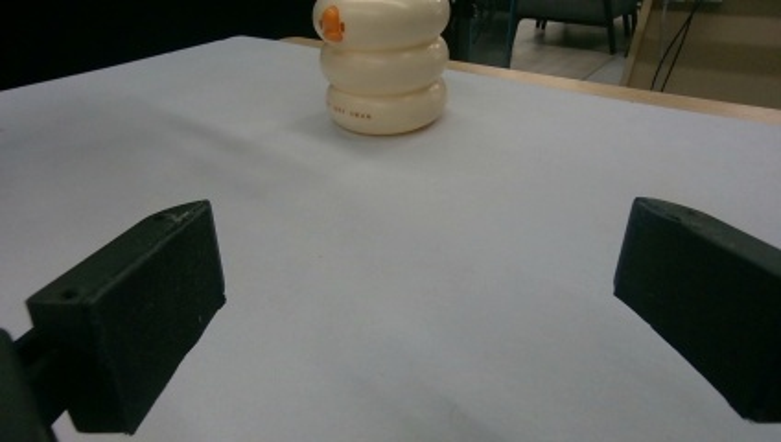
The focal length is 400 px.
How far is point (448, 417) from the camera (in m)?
0.137
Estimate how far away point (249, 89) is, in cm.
44.4
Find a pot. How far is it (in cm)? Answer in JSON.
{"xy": [382, 63], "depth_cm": 28.4}
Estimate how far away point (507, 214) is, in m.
0.229
